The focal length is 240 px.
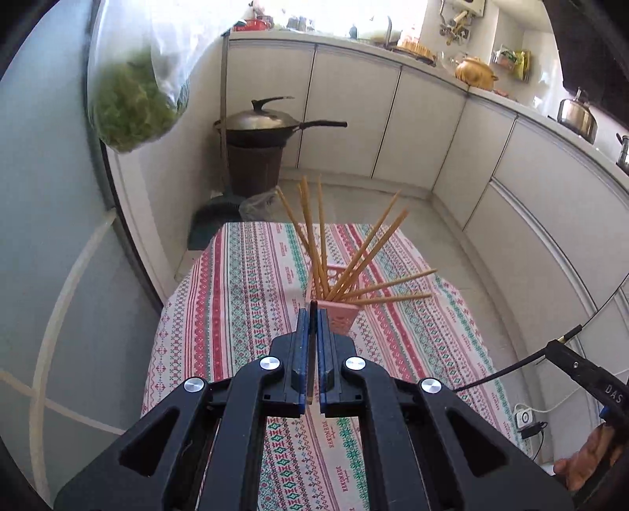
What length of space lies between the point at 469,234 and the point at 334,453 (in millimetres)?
1114

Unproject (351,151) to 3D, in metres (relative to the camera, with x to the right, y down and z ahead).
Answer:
(0.187, -0.536, 1.150)

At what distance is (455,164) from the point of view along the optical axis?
1085 millimetres

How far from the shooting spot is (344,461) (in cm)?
23.6

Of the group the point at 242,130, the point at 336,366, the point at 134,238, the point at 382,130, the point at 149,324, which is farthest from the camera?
the point at 382,130

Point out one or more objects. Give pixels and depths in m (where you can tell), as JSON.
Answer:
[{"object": "black chopstick", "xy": [313, 346]}, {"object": "lidded wok", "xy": [267, 122], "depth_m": 0.768}, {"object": "pink lattice holder", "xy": [343, 315], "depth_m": 0.320}, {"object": "patterned tablecloth", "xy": [244, 299], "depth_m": 0.410}]

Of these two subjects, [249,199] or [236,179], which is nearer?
[249,199]

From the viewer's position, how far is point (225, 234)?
52.2 cm

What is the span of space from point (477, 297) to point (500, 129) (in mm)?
756

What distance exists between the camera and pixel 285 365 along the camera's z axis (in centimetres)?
7.7

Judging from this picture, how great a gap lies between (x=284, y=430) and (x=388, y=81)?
1275 millimetres

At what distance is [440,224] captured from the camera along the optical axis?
122.0cm

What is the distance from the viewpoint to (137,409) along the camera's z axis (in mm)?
267

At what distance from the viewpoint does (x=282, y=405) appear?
0.062 meters

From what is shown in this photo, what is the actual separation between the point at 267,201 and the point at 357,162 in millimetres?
633

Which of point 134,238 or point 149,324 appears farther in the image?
point 149,324

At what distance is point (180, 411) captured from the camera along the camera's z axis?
48 mm

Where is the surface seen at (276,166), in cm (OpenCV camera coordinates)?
(-15.9, -38.2, 96.4)
